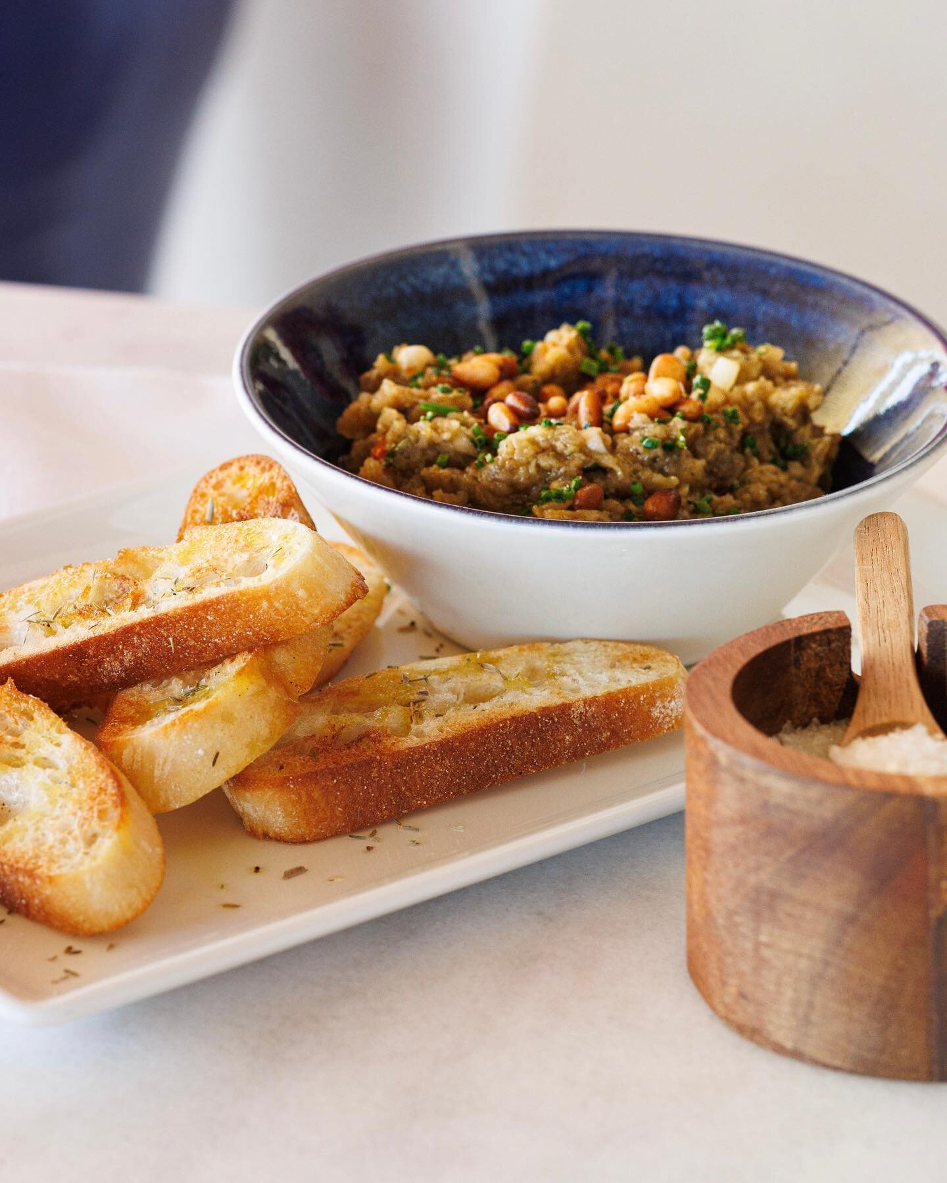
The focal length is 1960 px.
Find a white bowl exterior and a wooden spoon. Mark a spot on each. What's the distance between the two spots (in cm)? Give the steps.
White bowl exterior: at (590, 563), depth ≈ 50.5 cm
Wooden spoon: at (887, 632), depth ≈ 44.5 cm
Difference in the image plane ≈ 6.6 cm
Depth difference = 50.5 − 44.5 = 6.0 cm
Total distance = √(difference in the image plane² + depth difference²) = √(6.6² + 6.0²) = 8.9 cm
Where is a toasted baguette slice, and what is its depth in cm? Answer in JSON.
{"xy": [452, 733], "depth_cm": 49.0}
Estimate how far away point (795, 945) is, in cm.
40.8
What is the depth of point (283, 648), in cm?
50.5
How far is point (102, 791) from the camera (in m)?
0.458
